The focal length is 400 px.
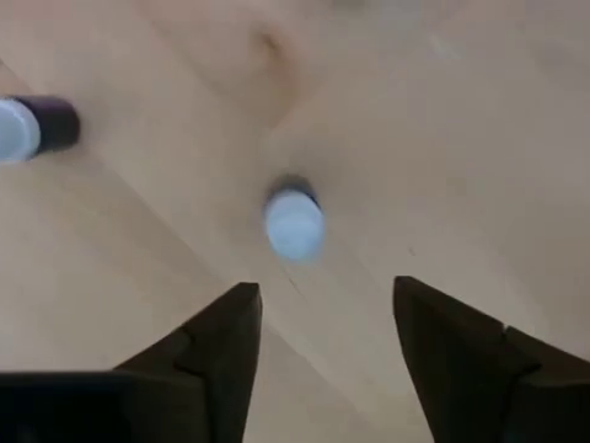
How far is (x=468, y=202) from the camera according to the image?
0.155 m

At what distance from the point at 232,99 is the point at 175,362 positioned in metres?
0.102

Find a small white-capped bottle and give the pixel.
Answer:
[294,222]

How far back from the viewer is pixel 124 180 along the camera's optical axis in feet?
0.482

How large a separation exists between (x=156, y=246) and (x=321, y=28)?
0.331ft

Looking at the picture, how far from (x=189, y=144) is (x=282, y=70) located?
42 mm

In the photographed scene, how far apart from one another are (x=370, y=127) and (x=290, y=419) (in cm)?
13.9

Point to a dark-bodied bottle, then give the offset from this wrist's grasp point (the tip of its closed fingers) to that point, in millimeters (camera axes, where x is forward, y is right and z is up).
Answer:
[4,128], offset (1, -92, 45)

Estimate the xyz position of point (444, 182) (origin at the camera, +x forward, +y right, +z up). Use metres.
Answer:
(0.152, 0.057, 0.015)

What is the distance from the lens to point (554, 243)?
0.535 feet

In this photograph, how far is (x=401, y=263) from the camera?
163 millimetres

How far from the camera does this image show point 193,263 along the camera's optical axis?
0.160 metres

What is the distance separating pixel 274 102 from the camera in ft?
0.459

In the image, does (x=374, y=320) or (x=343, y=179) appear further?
(x=374, y=320)

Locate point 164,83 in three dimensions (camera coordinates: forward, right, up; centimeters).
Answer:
(13.6, -4.5, 4.8)

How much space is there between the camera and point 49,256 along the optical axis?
0.511 ft

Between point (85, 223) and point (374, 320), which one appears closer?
point (85, 223)

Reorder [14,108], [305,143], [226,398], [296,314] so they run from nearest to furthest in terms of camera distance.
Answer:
1. [226,398]
2. [14,108]
3. [305,143]
4. [296,314]

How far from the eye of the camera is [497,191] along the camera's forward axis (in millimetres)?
154
